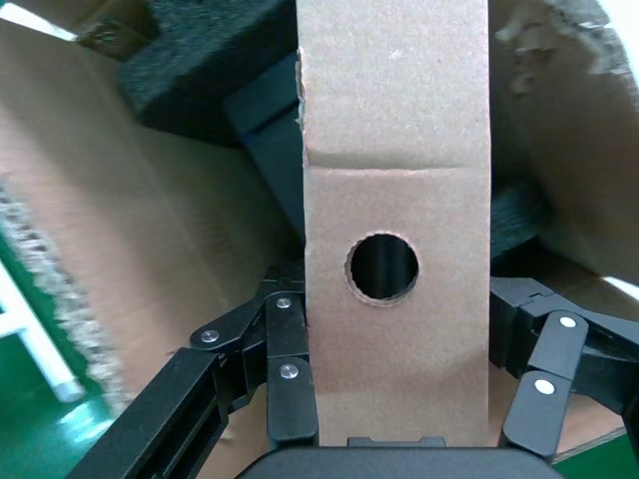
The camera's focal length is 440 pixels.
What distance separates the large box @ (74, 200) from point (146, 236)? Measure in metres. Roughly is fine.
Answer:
0.06 metres
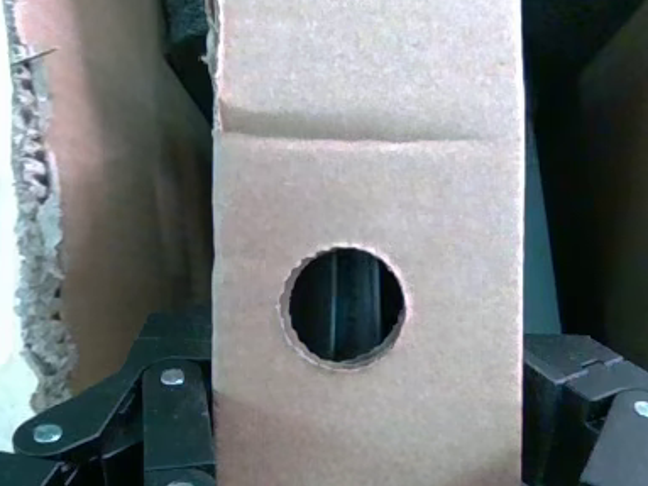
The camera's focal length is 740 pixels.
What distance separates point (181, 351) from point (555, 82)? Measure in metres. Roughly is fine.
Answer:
0.45 metres
